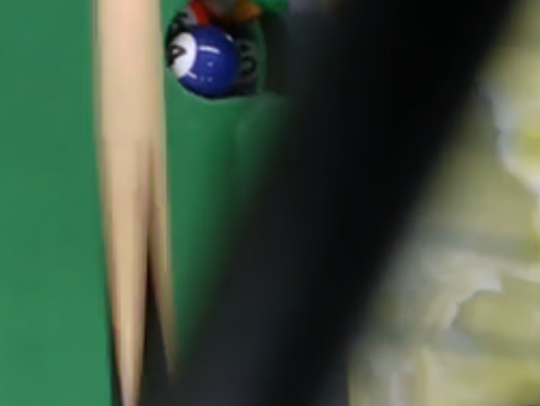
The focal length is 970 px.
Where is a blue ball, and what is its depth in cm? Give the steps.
Pixel: (201, 52)
Endpoints: (204, 26), (204, 96)
Size in the image = 96 - 26 = 70 px
Real size ≈ 2.2 cm
Depth = focal length * real size / size in the image = 970 * 2.2 / 70 = 30.5 cm
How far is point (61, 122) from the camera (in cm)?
31.3
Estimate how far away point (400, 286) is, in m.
0.390
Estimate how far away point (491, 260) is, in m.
0.391
